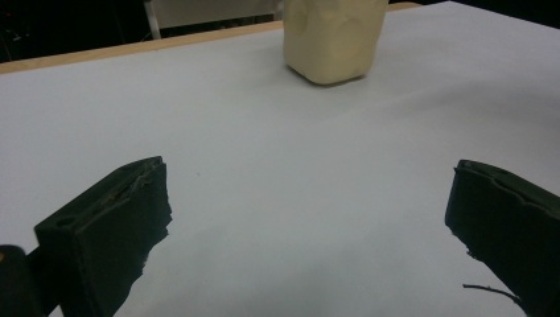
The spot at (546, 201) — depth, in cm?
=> 6.4 centimeters
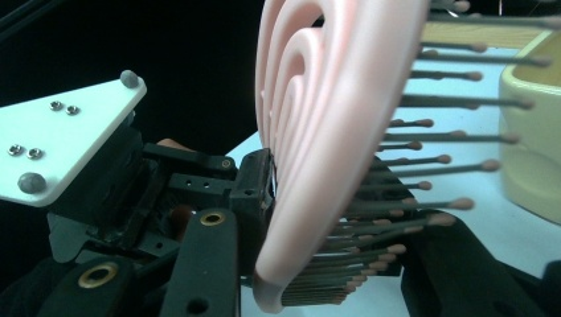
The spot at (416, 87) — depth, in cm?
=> 36.3 centimeters
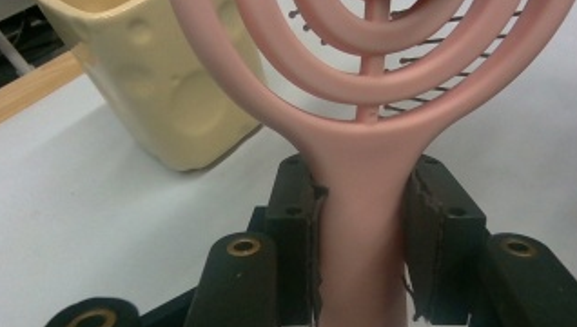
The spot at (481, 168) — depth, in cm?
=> 22.0 centimeters
